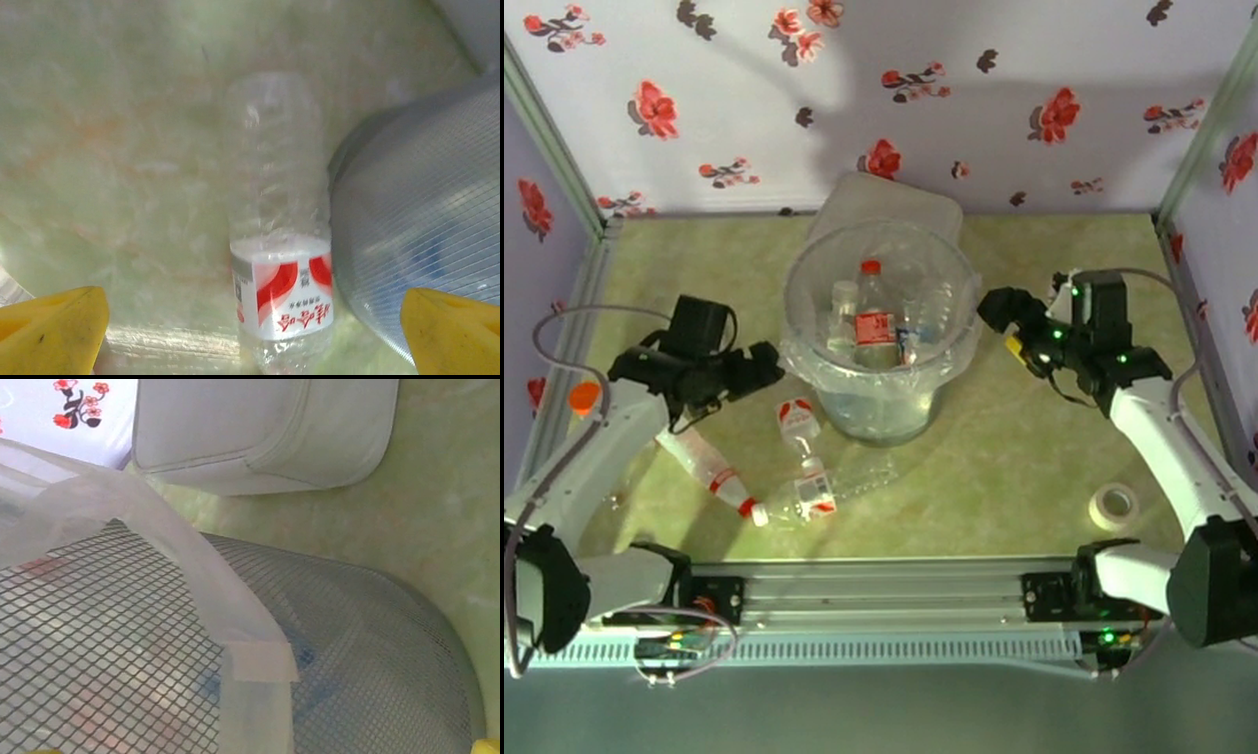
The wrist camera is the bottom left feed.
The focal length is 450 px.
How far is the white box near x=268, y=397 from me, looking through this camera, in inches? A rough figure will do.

About 11 inches.

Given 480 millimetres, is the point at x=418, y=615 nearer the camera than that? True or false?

True.

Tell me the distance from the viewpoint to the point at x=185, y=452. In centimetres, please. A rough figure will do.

About 37 centimetres.

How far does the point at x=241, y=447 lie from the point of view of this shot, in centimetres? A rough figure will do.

About 31 centimetres.

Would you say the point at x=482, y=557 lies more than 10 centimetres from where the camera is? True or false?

True.

